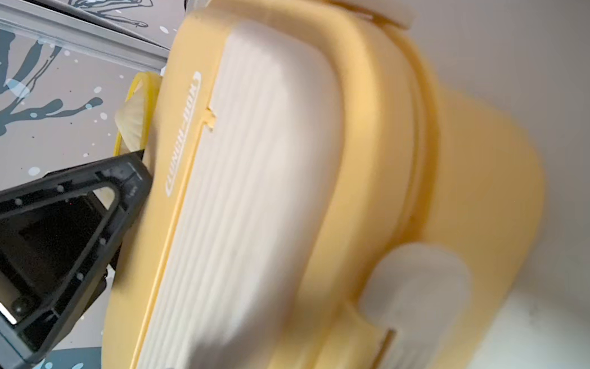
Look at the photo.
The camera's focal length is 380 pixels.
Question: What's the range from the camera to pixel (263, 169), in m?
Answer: Pixel (263, 169) appears at a camera distance of 0.078 m.

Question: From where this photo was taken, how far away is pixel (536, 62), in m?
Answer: In camera coordinates, pixel (536, 62) has a depth of 0.122 m.

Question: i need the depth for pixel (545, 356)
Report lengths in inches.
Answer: Pixel (545, 356) sits 4.3 in from the camera.

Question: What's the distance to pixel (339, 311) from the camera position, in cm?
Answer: Pixel (339, 311) has a depth from the camera of 6.7 cm.

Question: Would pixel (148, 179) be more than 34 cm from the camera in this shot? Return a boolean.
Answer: False

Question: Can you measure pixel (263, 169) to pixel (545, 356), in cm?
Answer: Going straight from pixel (263, 169) to pixel (545, 356) covers 9.5 cm.

